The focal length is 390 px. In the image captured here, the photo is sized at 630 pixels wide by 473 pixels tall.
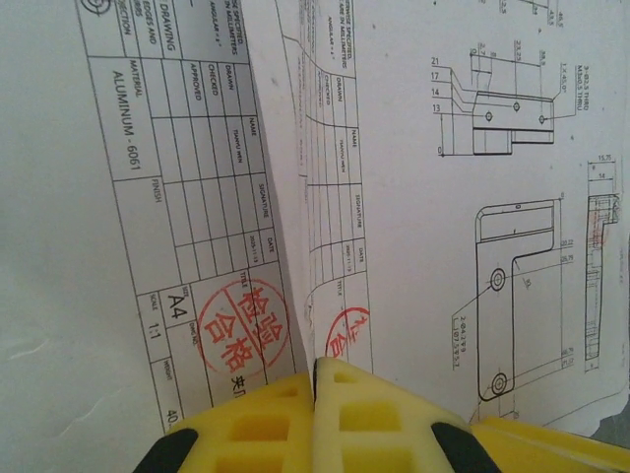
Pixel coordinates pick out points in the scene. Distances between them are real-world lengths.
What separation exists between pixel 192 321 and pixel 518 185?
122 mm

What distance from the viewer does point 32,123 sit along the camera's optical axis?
2.89 inches

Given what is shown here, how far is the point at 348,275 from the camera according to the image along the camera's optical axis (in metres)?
0.11

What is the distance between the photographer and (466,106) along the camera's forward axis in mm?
125

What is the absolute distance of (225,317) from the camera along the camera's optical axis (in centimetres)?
9.3

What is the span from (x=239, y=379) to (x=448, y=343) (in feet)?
0.24

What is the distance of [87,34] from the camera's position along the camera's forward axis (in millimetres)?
76

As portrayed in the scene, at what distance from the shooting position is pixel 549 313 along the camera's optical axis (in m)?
0.15

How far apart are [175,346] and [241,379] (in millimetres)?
19

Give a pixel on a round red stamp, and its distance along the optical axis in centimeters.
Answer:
(241,325), 9.5 centimeters

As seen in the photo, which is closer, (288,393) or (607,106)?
(288,393)

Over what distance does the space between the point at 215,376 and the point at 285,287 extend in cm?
2.7

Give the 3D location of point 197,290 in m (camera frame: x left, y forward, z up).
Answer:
(0.026, 0.089, -0.012)

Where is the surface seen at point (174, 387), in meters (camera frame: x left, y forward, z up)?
(0.031, 0.088, -0.034)

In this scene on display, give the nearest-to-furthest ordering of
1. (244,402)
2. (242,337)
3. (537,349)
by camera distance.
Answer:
1. (244,402)
2. (242,337)
3. (537,349)

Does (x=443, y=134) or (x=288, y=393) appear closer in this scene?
(x=288, y=393)

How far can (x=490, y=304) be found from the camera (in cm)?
13.9

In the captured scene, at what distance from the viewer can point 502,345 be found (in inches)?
5.63
